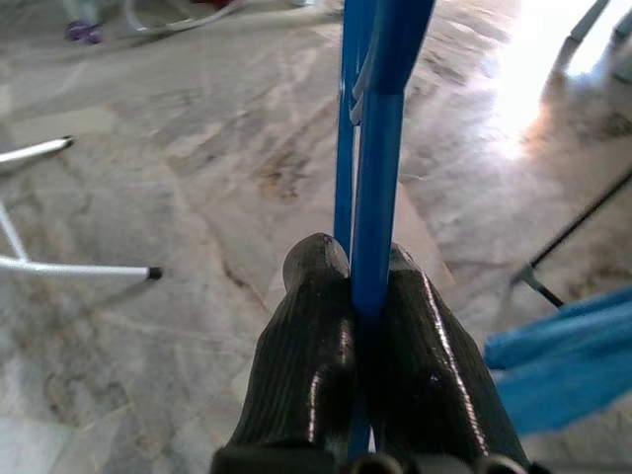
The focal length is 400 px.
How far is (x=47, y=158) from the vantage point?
1036 mm

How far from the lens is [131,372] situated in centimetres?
79.3

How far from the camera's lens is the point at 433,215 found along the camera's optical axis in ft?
3.407

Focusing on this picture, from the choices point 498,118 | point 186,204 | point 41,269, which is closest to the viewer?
point 41,269

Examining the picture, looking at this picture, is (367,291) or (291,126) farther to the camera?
(291,126)

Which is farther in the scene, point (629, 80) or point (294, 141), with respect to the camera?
point (629, 80)

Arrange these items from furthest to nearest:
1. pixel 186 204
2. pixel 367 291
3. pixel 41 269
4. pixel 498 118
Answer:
1. pixel 498 118
2. pixel 186 204
3. pixel 41 269
4. pixel 367 291

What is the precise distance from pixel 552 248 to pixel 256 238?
2.226 ft

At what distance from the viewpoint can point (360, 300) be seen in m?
0.067

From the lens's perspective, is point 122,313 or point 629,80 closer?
point 122,313

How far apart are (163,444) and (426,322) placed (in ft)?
2.699

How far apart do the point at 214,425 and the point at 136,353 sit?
0.217 meters

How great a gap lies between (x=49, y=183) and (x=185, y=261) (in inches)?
16.42

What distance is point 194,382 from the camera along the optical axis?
0.791m

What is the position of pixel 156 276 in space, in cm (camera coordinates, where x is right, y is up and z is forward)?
(-34.8, -9.6, 88.7)

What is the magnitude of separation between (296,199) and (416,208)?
0.312 meters

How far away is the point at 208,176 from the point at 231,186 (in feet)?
0.224

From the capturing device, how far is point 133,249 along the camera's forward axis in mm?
921

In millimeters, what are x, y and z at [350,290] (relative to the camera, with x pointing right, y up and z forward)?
(6, -10, 69)

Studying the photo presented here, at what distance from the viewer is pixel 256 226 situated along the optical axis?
97.1 centimetres

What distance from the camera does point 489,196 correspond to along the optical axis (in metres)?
1.093

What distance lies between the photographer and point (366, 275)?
0.216ft

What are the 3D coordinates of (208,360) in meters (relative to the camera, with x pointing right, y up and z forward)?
(-0.213, -0.258, 0.813)
